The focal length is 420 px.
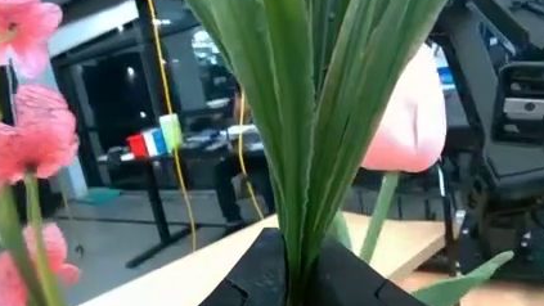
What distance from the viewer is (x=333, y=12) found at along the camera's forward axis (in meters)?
0.083

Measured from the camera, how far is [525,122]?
29.6 centimetres

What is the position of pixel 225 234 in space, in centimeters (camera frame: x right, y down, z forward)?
(-31.6, 55.2, 277.5)

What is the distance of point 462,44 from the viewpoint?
572 mm

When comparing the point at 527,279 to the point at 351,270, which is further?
the point at 527,279

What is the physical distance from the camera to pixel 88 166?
4377mm

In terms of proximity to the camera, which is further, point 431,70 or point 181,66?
point 181,66

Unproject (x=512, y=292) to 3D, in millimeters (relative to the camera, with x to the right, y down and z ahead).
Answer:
(292, 171, 514)

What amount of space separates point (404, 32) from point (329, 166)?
0.029 m

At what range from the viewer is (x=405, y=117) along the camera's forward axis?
138 mm

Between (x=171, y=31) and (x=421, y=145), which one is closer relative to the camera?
(x=421, y=145)

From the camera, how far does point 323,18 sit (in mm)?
82

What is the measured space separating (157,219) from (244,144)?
1.150 m

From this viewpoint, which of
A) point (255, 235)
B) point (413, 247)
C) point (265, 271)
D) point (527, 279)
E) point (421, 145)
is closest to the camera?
point (265, 271)

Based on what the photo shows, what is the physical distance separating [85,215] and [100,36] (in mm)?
1745

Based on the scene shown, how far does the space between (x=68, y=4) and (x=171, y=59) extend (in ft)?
3.936

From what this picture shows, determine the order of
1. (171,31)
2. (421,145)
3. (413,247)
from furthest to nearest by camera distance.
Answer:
(171,31)
(413,247)
(421,145)

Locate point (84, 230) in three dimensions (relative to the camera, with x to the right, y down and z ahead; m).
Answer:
(-1.638, 0.677, 3.493)

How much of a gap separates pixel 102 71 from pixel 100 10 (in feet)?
1.841

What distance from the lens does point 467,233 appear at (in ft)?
2.075

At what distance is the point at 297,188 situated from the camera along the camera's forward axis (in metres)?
0.084

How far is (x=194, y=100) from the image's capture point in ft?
12.611

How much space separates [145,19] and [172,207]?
1.715 m
